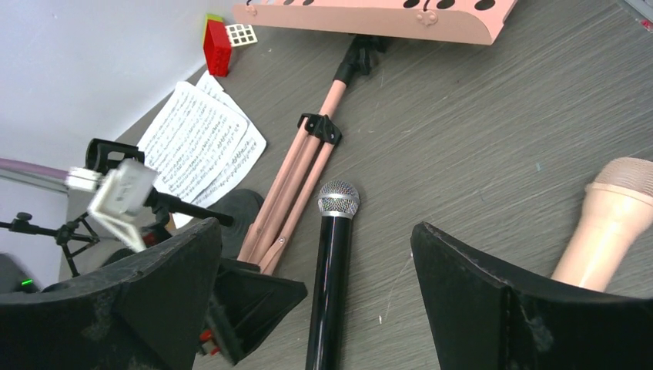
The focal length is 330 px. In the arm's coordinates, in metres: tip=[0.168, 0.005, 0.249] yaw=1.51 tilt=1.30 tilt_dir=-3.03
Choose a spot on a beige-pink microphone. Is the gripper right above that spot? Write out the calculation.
Beige-pink microphone: at (617, 204)
Where the gripper would land: (442, 280)
Error right in the picture: about 0.148 m
Error up in the picture: about 0.045 m
Picture right, in the arm's axes = (cos(yaw), sin(yaw)) = (cos(1.51), sin(1.51)) = (0.061, 0.998)
Picture up, in the arm's axes = (-sin(yaw), cos(yaw)) = (-0.998, 0.061)
Move = error right * picture right + error up * picture up = 0.148 * (0.061, 0.998) + 0.045 * (-0.998, 0.061) = (-0.036, 0.150) m
New position = tip + move = (0.168, 0.005) + (-0.036, 0.150) = (0.132, 0.155) m
Length of the move = sqrt((-0.036)^2 + 0.150^2) = 0.154 m
Lined up (within 0.02 m)? 0.154 >= 0.02, so no
